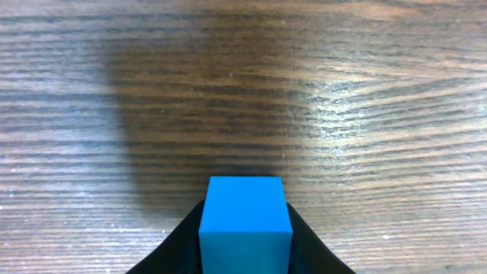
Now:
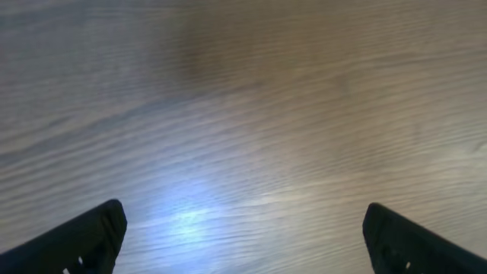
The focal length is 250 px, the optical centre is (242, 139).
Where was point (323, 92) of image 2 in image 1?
out of view
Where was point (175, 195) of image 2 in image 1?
out of view
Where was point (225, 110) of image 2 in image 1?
out of view
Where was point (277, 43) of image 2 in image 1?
out of view
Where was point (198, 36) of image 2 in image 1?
out of view
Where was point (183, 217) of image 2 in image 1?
out of view
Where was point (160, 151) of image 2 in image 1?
out of view
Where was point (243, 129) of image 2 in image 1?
out of view
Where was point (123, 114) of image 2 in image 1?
out of view
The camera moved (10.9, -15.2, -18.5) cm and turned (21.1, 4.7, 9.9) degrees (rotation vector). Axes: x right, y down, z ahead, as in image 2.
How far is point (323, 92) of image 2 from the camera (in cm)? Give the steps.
Match in image 1: out of view, so can't triangulate
Depth ≈ 27.6 cm
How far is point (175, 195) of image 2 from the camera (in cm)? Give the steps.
Match in image 1: out of view, so can't triangulate
Depth ≈ 26.2 cm
